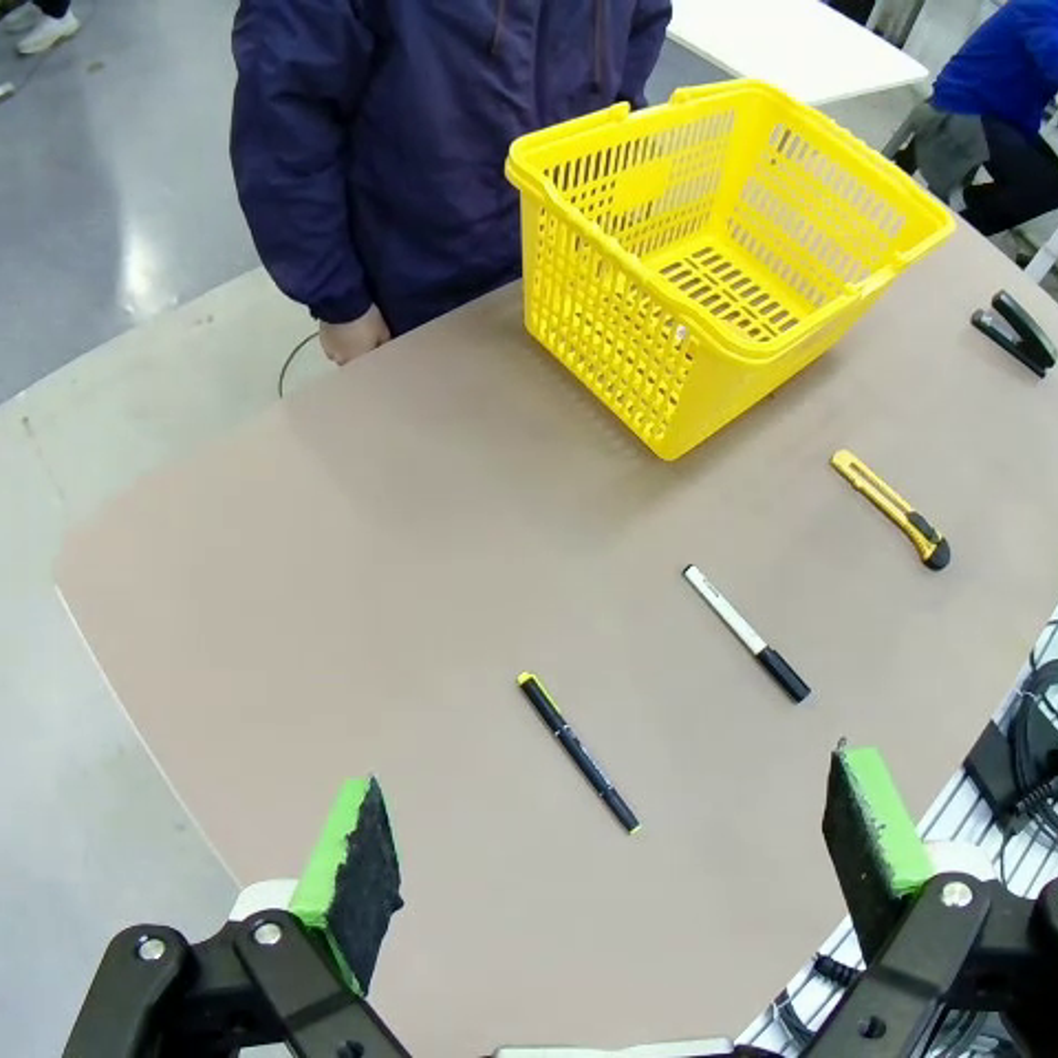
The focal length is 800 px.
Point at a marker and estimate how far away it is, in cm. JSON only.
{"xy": [746, 631], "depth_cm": 59.9}
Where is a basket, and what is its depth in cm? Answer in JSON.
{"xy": [735, 221], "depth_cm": 79.5}
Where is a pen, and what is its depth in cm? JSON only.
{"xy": [580, 752], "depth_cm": 52.8}
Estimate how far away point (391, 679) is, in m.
0.54
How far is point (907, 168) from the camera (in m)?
2.58
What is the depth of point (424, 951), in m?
0.45
